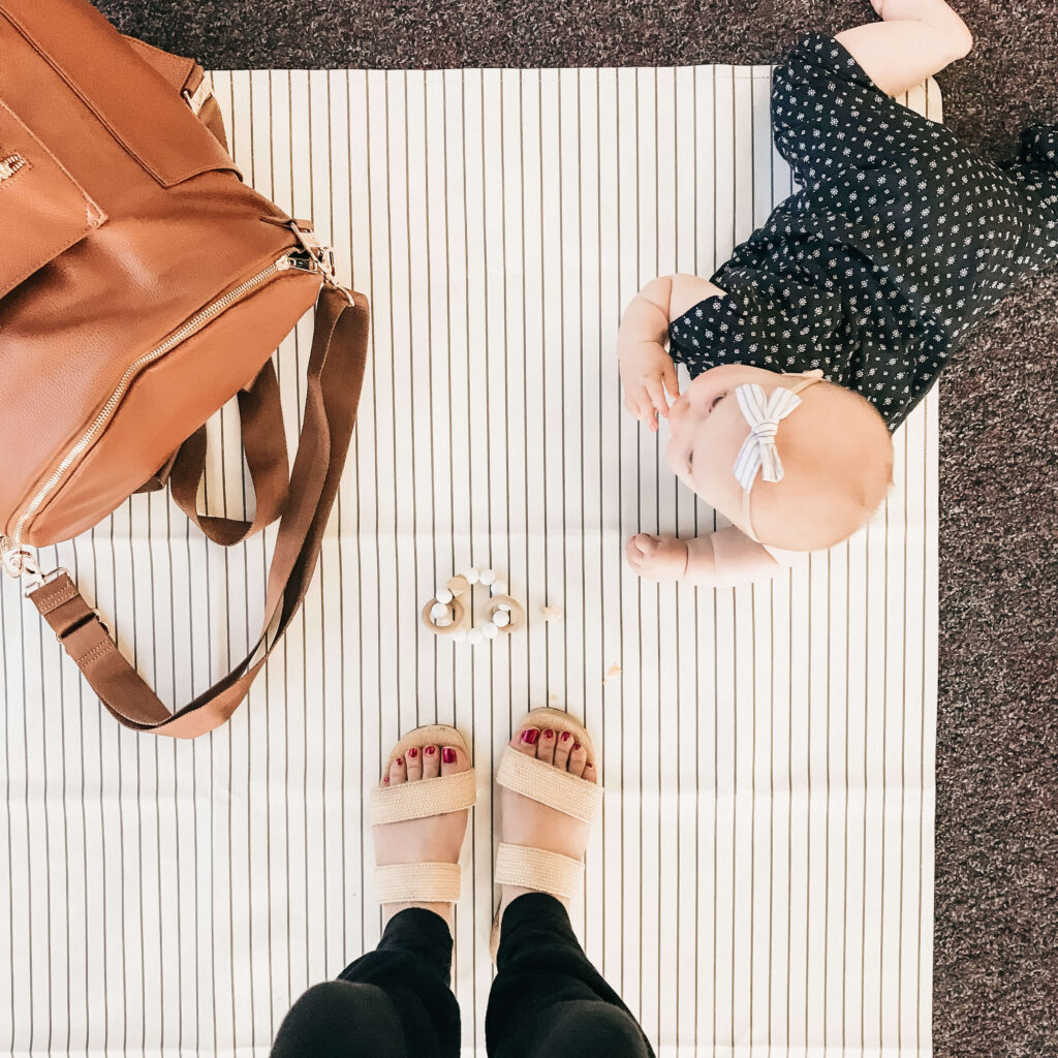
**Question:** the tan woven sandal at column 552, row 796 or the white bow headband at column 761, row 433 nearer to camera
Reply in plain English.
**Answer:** Out of the tan woven sandal at column 552, row 796 and the white bow headband at column 761, row 433, closest to the camera is the white bow headband.

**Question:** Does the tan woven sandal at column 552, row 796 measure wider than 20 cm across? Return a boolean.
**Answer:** False

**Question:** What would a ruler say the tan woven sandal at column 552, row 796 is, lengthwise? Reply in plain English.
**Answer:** The longest side of the tan woven sandal at column 552, row 796 is approximately 23.6 cm.

